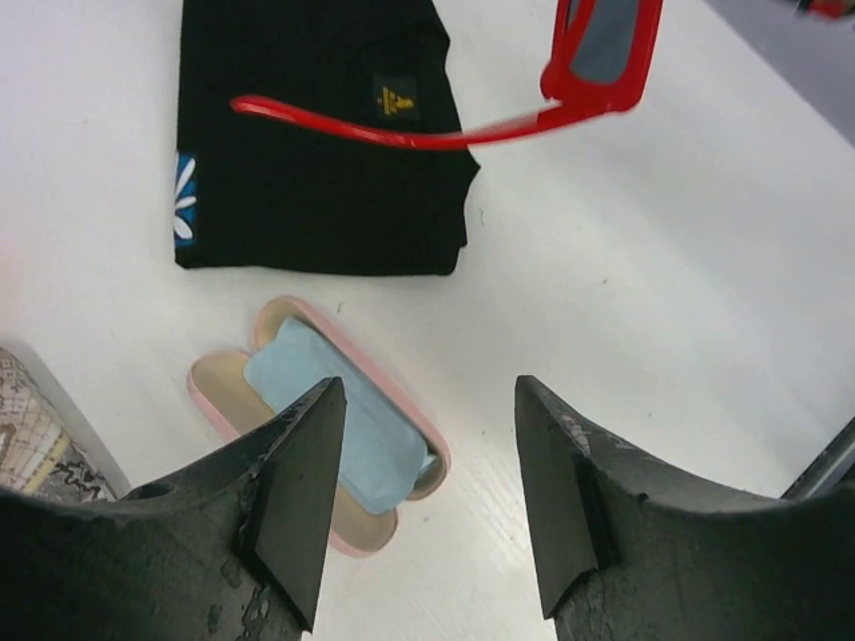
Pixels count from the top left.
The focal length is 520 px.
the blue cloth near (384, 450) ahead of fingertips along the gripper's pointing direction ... 7.1 cm
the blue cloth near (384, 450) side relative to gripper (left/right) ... Left
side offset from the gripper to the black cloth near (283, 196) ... 10.5 cm to the left
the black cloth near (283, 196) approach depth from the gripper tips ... 22.9 cm
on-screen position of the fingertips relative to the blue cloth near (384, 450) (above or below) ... Above
